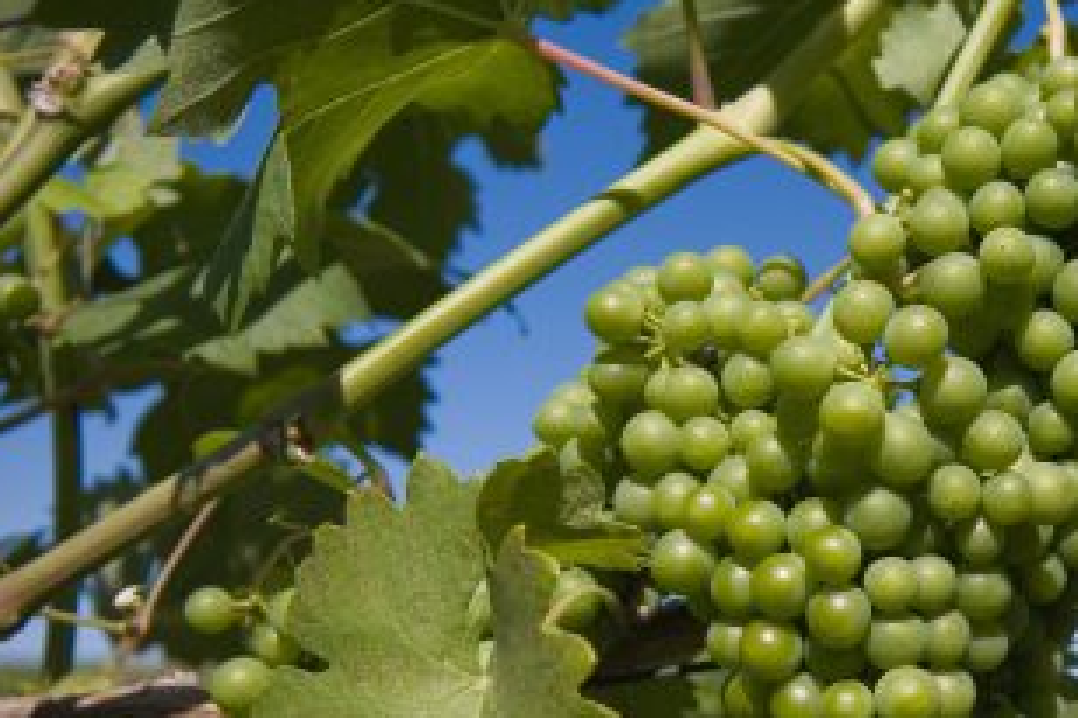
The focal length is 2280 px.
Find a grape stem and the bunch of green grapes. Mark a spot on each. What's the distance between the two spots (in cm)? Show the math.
Grape stem: pixel (719, 124), depth: about 48.3 cm
Bunch of green grapes: pixel (925, 474), depth: about 42.0 cm
Gap in the image plane: about 8.6 cm
Depth gap = 48.3 - 42.0 = 6.3 cm
Straight-line distance = sqrt(gap in the image plane^2 + depth gap^2) = sqrt(8.6^2 + 6.3^2) = 10.7 cm
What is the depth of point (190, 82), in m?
0.464
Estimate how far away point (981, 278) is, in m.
0.423
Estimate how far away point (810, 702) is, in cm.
42.0
